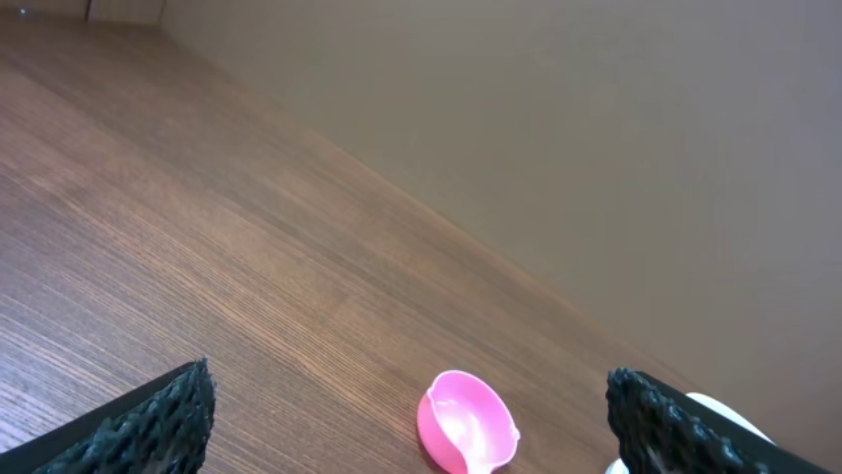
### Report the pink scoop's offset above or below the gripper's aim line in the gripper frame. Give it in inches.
Down by 7.7 inches

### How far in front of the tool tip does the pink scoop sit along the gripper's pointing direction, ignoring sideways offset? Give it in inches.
5.8 inches

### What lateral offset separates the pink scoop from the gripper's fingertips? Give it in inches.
Right by 1.4 inches

